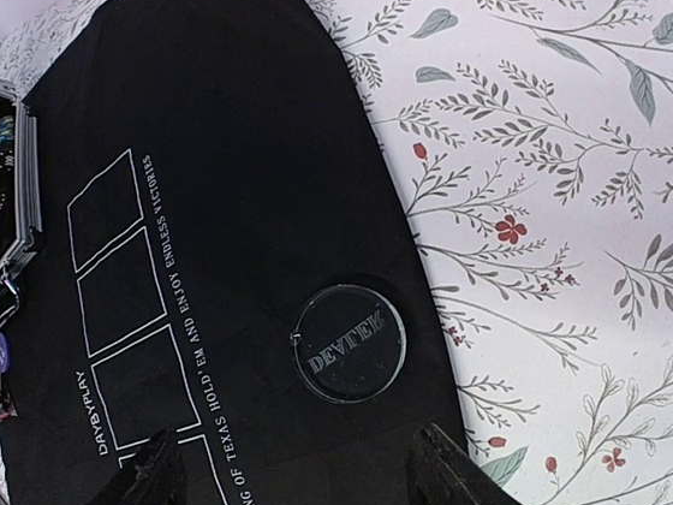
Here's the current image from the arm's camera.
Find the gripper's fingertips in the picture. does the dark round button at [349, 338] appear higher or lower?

higher

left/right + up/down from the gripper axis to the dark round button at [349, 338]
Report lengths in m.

right: 0.028 metres, down: 0.042 metres

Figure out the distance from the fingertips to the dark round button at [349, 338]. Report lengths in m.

0.109 metres

